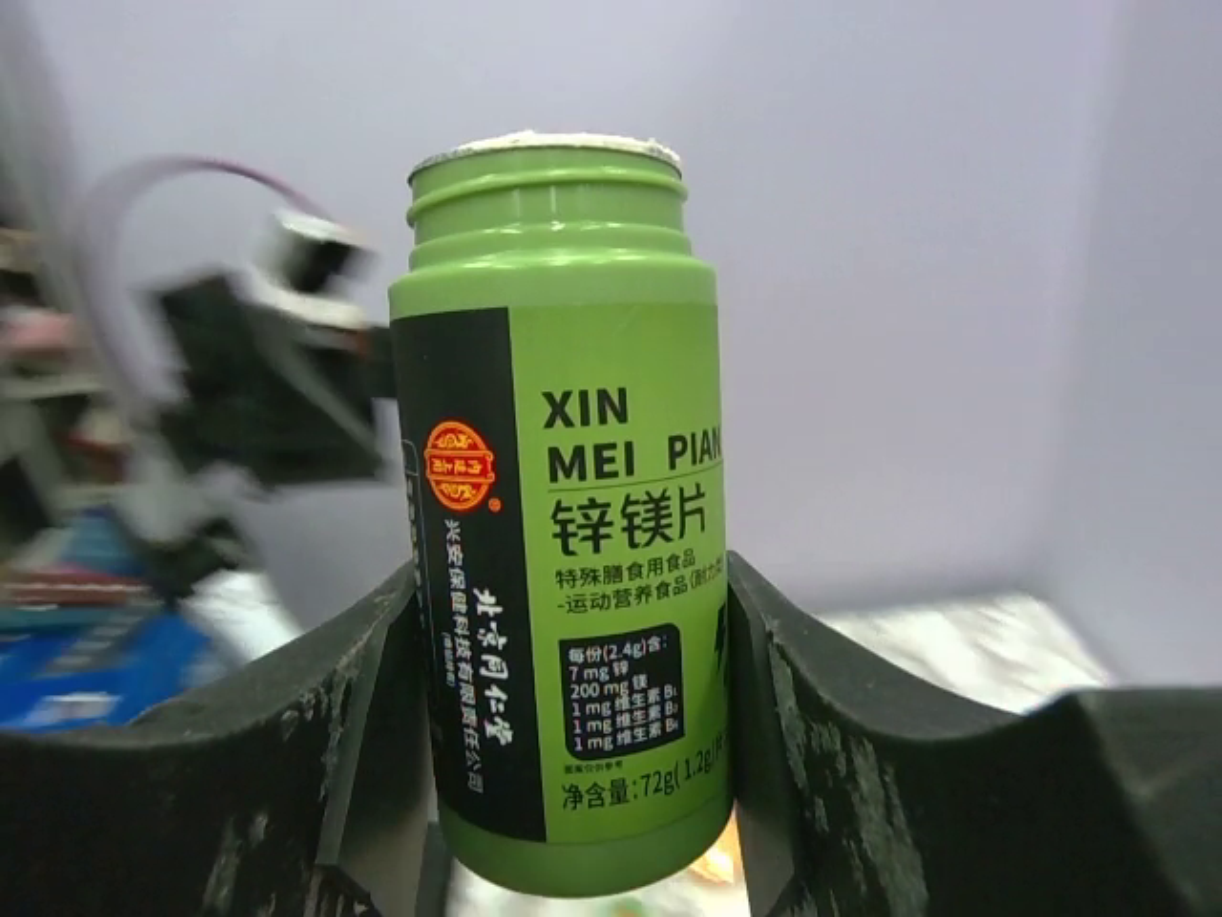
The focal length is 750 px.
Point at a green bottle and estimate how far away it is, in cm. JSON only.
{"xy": [554, 310], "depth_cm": 9.2}
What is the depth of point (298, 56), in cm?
66.9
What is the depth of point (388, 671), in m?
0.101
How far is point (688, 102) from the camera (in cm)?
70.9
